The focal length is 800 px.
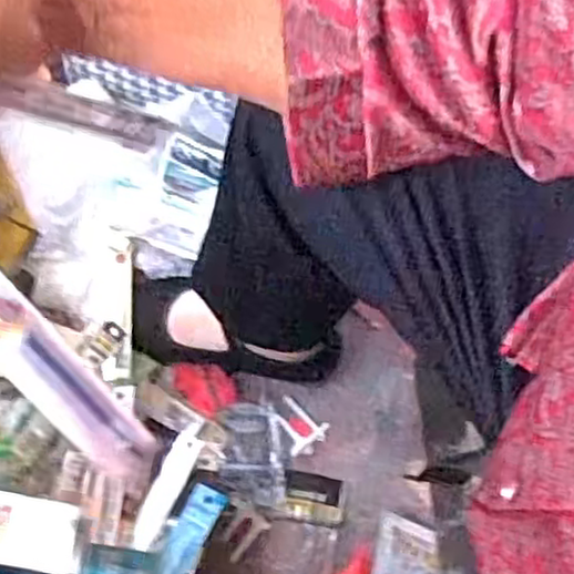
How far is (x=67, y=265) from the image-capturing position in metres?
0.787

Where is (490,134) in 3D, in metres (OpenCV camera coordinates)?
(0.079, -0.057, 0.342)

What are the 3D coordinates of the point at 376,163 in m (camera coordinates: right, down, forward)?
(0.036, -0.049, 0.352)

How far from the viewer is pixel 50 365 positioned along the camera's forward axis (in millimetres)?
285

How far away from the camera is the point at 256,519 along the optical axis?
0.715 m

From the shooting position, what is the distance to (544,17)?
0.297 m

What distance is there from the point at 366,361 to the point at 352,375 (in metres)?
0.018

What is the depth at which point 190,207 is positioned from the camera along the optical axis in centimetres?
80.1

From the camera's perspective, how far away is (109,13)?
29.2 cm

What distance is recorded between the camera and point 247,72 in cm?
32.6

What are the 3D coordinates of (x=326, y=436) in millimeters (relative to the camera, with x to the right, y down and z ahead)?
(37, 146, 763)

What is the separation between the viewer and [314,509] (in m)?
0.730

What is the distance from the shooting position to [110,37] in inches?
11.86
